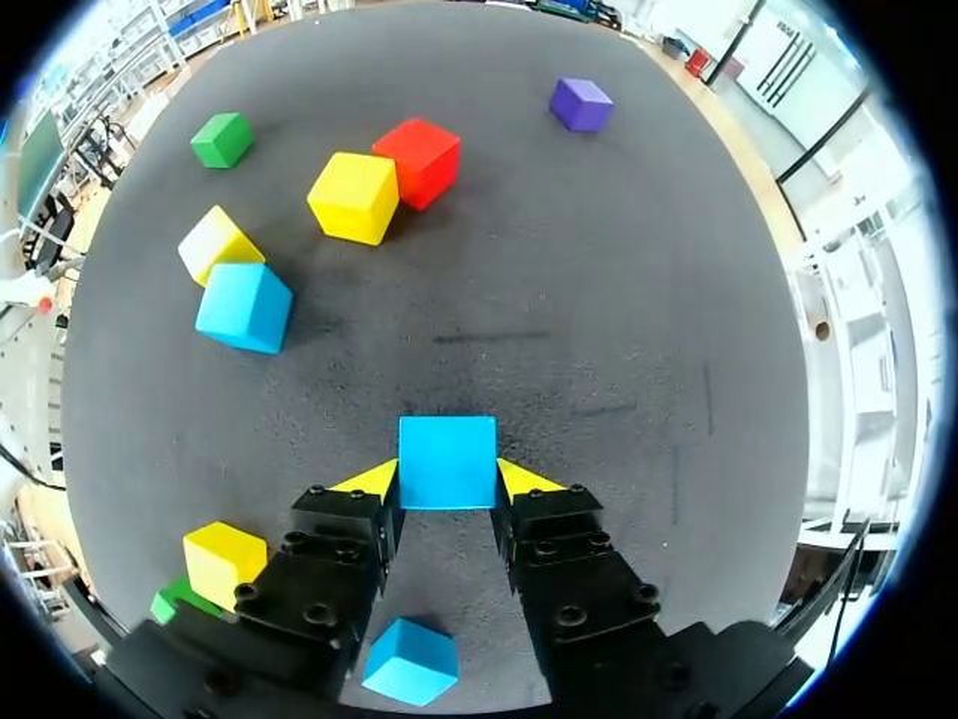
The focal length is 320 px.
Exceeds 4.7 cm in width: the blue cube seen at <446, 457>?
no

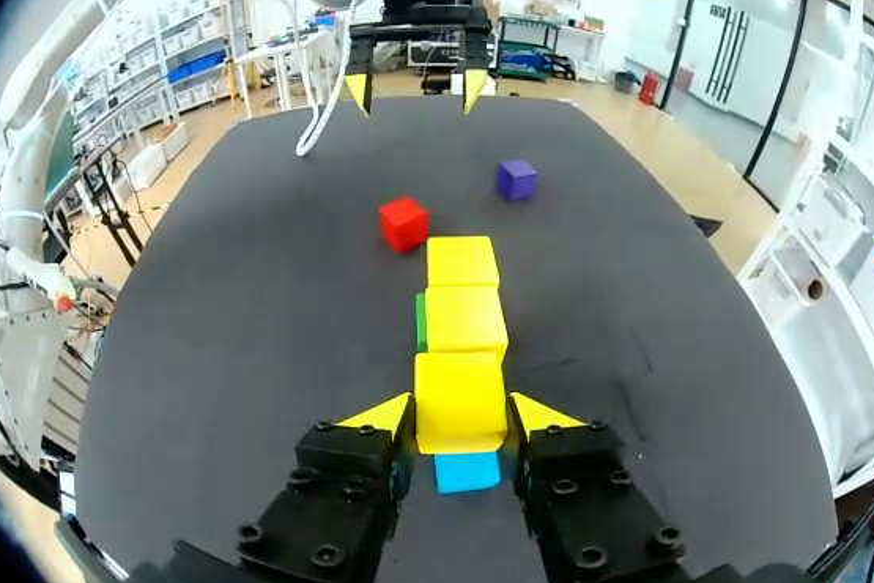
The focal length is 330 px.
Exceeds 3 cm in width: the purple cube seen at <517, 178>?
yes

